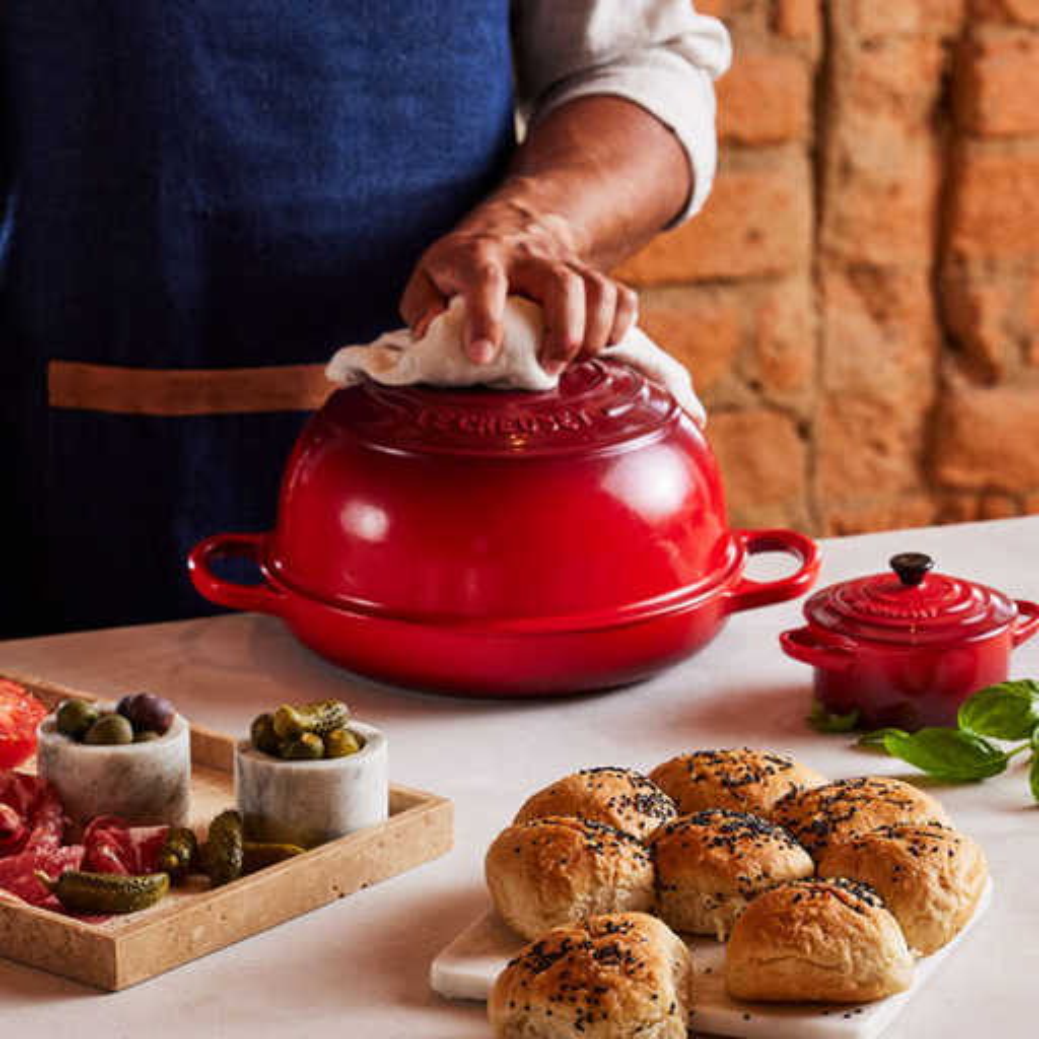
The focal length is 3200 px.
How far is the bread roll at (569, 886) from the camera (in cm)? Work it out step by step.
Opposite edges: (484, 878), (654, 878)
Real size ≈ 6.7 cm
Size in the image = 654 - 484 = 170 px
Distance = focal length * real size / size in the image = 3200 * 6.7 / 170 = 126.1 cm
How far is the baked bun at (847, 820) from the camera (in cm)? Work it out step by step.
Opposite edges: (771, 813), (950, 825)
Real size ≈ 7.4 cm
Size in the image = sqrt((950 - 771)^2 + (825 - 813)^2) = 179 px
Distance = focal length * real size / size in the image = 3200 * 7.4 / 179 = 132.3 cm
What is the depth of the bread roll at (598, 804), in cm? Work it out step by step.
Opposite edges: (531, 796), (677, 816)
Real size ≈ 6.1 cm
Size in the image = sqrt((677 - 531)^2 + (816 - 796)^2) = 147 px
Distance = focal length * real size / size in the image = 3200 * 6.1 / 147 = 132.8 cm
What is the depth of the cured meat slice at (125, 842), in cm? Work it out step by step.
Opposite edges: (81, 840), (165, 840)
Real size ≈ 3.5 cm
Size in the image = 165 - 81 = 84 px
Distance = focal length * real size / size in the image = 3200 * 3.5 / 84 = 133.3 cm
